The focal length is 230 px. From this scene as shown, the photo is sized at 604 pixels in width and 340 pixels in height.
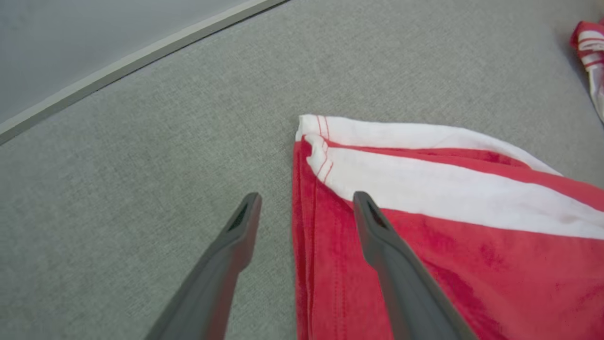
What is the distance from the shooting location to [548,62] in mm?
220

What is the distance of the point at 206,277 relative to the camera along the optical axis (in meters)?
0.065

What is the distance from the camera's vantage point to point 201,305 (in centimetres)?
5.8

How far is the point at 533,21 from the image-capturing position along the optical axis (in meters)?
0.231
